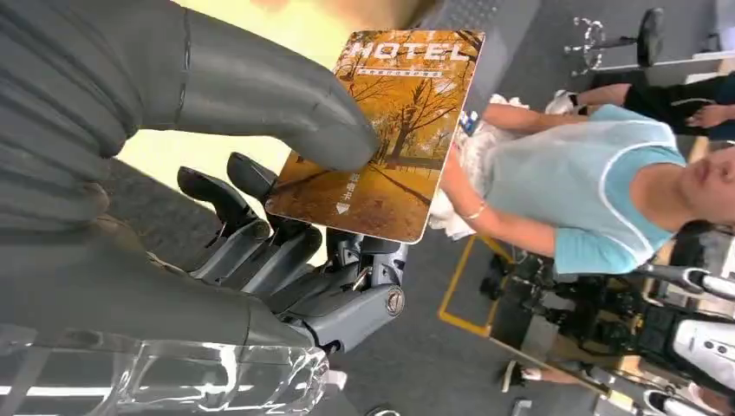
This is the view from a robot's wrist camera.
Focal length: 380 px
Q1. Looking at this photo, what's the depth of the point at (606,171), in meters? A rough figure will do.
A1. 0.81 m

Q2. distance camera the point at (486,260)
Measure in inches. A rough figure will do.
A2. 90 in

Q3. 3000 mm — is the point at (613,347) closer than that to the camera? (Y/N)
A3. Y

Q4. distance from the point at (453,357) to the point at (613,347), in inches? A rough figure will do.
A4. 33 in

